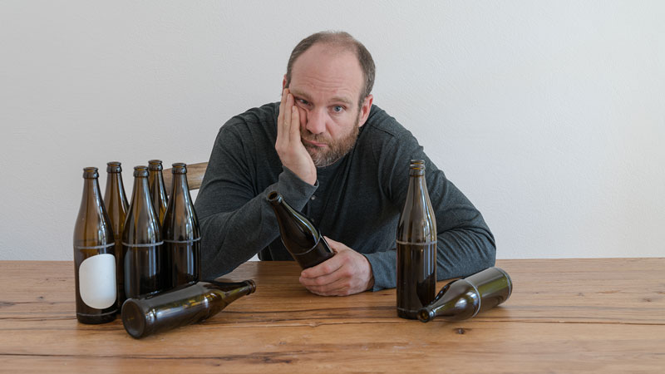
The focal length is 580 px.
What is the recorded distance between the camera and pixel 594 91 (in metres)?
2.38

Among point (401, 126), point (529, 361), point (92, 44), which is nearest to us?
point (529, 361)

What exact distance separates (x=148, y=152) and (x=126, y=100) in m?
0.22

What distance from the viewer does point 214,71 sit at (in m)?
2.27

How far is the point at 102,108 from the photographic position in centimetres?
228

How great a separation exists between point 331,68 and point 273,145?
0.31 m

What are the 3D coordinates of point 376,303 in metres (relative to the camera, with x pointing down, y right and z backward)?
(0.22, 0.08, -1.10)

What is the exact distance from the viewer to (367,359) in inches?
32.8

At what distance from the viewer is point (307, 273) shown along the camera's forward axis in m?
1.14

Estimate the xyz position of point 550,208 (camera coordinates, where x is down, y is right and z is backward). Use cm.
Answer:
(9, 93, -246)

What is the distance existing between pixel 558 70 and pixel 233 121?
141cm

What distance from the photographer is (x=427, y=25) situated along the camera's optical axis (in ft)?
7.55

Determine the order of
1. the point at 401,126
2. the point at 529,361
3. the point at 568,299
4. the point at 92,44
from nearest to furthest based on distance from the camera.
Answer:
the point at 529,361 → the point at 568,299 → the point at 401,126 → the point at 92,44

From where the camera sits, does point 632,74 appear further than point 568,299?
Yes

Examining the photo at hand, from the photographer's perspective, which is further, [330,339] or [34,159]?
[34,159]

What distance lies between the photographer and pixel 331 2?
2.26m

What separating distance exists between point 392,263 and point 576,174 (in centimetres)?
153

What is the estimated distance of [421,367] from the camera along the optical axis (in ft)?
2.65

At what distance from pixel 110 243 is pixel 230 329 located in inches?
9.7

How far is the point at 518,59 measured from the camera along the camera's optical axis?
233 cm

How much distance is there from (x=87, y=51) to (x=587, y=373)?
2092 mm

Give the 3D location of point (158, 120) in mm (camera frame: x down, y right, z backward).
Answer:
(-262, -691, -2293)
